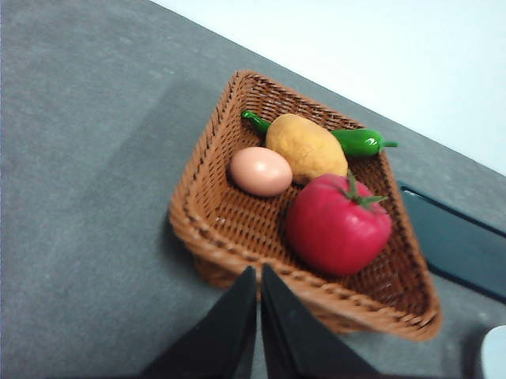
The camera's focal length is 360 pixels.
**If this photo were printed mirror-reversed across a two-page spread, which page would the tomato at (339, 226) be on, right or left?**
left

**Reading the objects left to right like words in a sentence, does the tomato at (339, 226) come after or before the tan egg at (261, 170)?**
after

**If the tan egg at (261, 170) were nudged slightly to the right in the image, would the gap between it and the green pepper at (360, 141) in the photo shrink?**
yes

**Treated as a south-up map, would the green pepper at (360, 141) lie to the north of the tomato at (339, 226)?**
no

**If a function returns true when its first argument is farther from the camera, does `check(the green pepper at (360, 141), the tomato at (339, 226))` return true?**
yes

